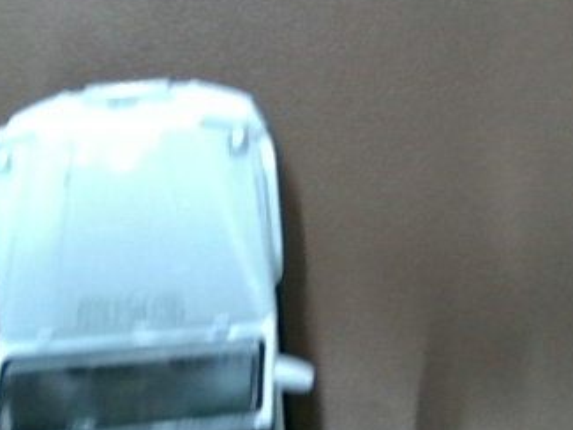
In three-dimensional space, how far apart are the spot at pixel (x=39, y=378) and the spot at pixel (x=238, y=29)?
76mm

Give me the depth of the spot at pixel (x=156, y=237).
124mm

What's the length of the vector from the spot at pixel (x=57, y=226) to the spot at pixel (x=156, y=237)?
18mm

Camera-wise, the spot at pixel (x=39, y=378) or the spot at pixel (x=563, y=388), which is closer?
the spot at pixel (x=39, y=378)

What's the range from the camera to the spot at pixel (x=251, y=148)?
128mm

